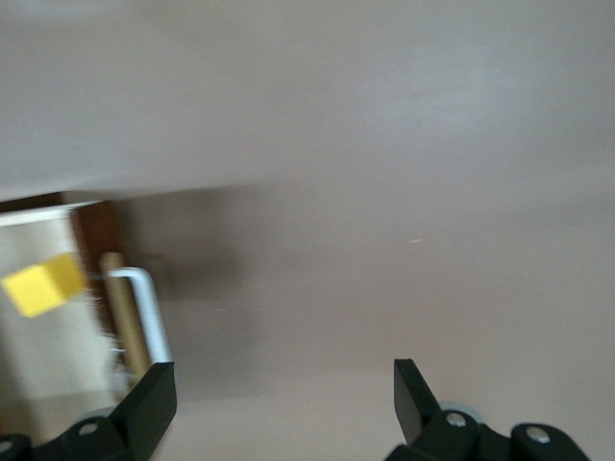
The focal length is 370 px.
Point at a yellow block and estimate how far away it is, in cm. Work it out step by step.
Pixel: (41, 287)
Edge pixels: (36, 265), (55, 308)
Span in pixels = sqrt((55 - 36)^2 + (308 - 265)^2) = 47 px
Physical span: about 4.9 cm
Distance = focal length * physical span / span in pixels = 370 * 4.9 / 47 = 38.6 cm
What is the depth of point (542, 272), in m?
0.538
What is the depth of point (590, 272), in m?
0.534
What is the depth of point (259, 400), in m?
0.613
